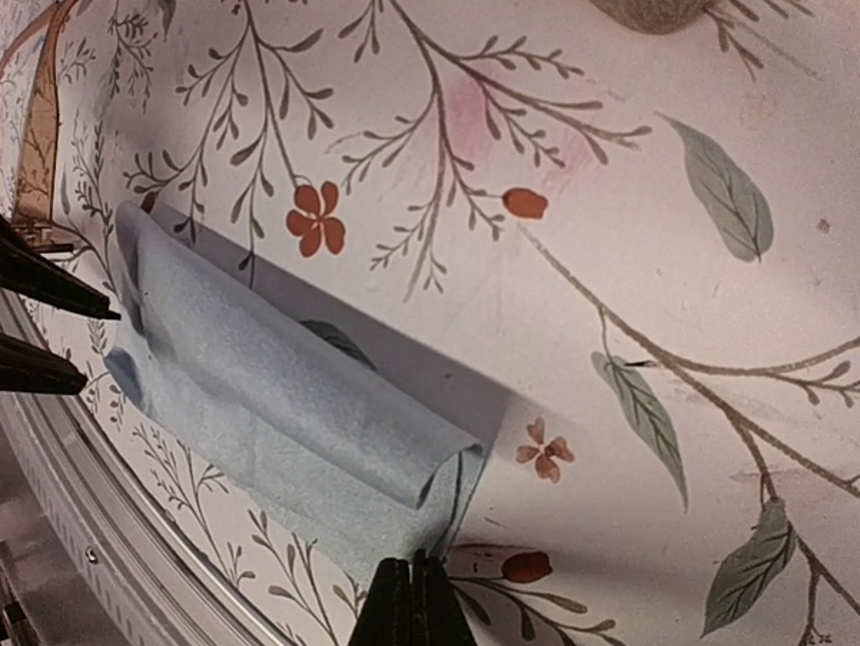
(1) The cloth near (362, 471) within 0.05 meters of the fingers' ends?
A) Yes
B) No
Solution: A) Yes
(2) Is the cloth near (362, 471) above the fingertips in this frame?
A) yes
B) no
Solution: A) yes
